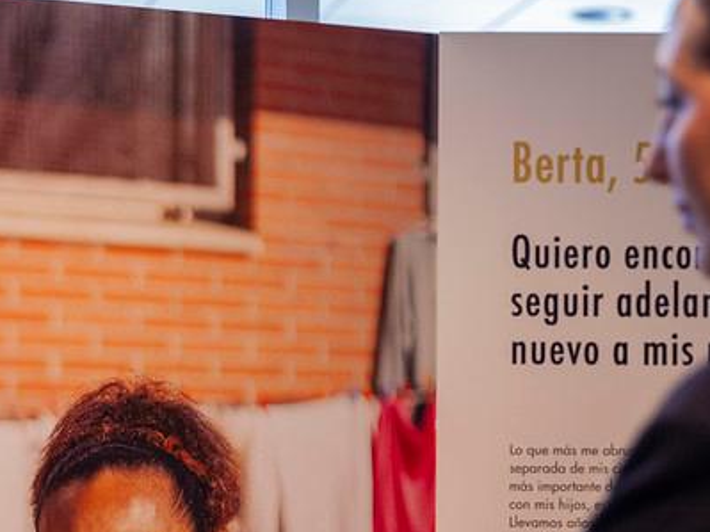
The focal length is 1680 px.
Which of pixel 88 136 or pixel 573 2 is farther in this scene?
pixel 573 2

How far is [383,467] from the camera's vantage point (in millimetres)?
2975

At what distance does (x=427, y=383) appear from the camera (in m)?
3.01

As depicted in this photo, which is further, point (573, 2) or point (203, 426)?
point (573, 2)

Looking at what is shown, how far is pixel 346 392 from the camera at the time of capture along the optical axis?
2950mm

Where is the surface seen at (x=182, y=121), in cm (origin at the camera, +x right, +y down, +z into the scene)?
(-29, -24, 289)

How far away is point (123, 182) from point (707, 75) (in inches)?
75.1

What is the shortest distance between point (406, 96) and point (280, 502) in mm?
752

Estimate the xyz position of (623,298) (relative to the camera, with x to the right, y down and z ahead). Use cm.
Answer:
(49, 6, 306)

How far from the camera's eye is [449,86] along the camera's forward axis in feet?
10.00

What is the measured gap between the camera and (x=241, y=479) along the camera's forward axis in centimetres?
289

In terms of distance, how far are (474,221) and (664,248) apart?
0.36 metres

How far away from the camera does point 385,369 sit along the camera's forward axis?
2.98m

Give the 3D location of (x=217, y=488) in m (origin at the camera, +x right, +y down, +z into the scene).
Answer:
(-0.23, 0.38, 2.87)

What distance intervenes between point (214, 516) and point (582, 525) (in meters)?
0.67

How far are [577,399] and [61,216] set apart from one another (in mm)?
968

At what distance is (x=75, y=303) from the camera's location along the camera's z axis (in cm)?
283

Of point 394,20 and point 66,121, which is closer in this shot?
point 66,121

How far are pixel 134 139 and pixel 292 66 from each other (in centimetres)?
31

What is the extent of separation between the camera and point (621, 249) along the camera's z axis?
3.07 metres

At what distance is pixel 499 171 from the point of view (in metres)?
3.06
